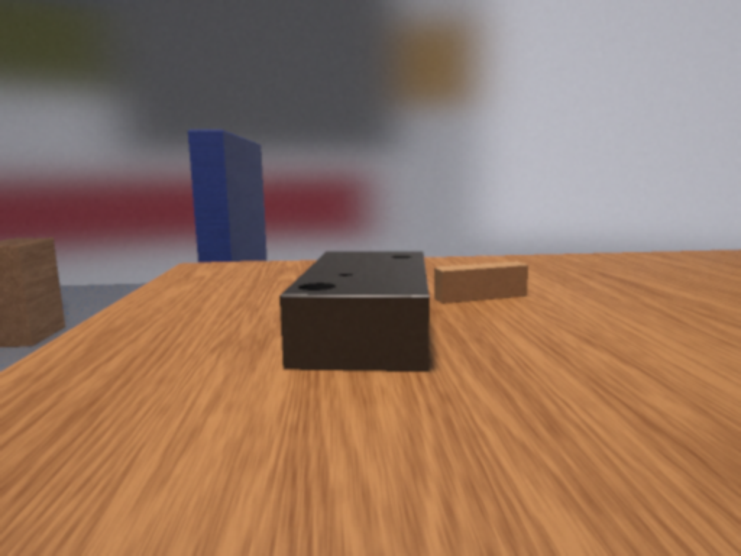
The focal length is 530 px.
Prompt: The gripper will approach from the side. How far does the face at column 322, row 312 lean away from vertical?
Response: 0°

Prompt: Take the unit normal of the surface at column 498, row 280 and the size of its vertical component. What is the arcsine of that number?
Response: 0°

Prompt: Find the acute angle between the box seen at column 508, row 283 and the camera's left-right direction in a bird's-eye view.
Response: 16°

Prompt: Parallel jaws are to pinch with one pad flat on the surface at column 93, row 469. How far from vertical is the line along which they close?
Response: 0°

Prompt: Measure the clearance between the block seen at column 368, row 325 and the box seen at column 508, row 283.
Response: 1.5 centimeters

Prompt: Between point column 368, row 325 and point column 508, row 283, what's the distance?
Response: 26.0 centimeters

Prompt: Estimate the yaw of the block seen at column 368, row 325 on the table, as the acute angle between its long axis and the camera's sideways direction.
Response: 86°

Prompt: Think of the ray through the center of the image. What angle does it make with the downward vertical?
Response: 79°

